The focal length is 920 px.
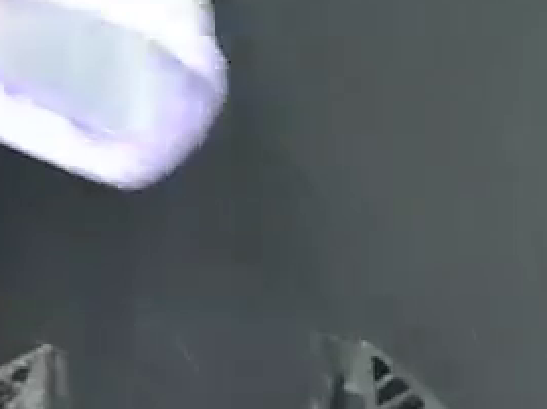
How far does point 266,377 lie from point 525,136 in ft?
0.466

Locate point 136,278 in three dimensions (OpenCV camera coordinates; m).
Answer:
(-0.044, 0.024, 0.292)

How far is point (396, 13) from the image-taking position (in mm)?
353

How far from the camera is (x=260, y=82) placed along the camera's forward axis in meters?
0.324

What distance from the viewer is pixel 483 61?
0.365m

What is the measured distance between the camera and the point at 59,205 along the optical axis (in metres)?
0.286

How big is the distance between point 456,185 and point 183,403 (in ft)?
0.435

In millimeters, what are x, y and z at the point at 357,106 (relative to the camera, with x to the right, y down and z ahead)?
(30, -35, 339)

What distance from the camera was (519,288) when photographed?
1.154 ft

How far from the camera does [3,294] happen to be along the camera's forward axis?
0.894 feet

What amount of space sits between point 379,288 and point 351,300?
12 mm

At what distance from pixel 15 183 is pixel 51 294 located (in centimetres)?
3.7

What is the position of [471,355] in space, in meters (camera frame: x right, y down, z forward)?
(0.070, 0.054, 0.337)

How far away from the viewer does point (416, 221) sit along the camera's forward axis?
0.339 meters

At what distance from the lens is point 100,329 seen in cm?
28.3

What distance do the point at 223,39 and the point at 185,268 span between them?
0.082 metres

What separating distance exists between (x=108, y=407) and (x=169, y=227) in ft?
0.202

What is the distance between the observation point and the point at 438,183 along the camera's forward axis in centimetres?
34.7
